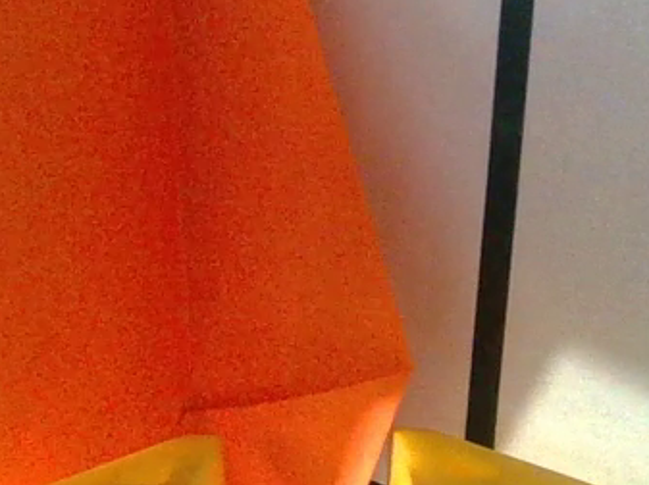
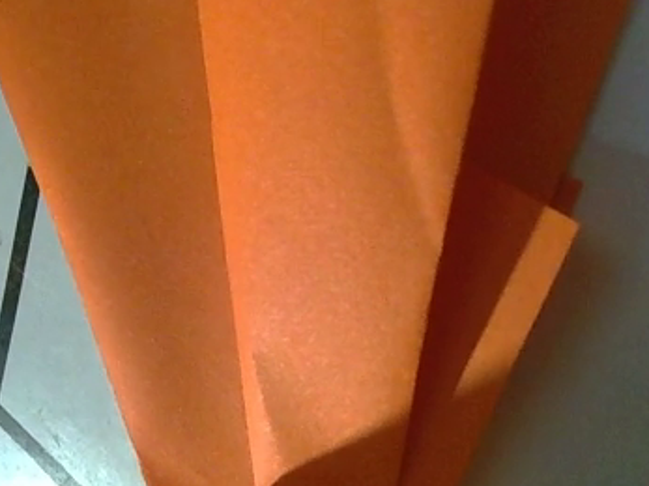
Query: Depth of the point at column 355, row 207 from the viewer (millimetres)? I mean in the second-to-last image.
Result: 100 mm
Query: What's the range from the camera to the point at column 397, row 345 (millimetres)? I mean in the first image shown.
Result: 99 mm
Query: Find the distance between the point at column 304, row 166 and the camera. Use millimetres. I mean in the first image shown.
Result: 101 mm
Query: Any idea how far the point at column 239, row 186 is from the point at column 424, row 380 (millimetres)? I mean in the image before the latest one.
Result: 36 mm
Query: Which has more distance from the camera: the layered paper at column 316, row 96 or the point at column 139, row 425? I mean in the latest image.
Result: the point at column 139, row 425
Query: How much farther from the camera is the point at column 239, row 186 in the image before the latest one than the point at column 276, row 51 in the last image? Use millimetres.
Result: 34 mm
